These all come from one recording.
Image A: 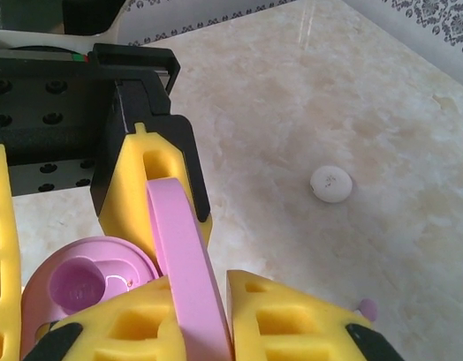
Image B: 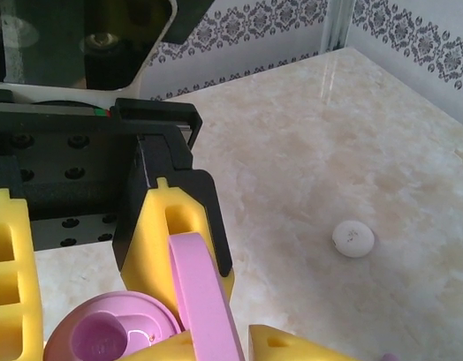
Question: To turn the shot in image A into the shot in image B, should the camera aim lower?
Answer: No.

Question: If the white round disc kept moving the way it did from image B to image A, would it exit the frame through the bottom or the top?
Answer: The top.

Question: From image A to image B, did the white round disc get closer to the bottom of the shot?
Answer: Yes.

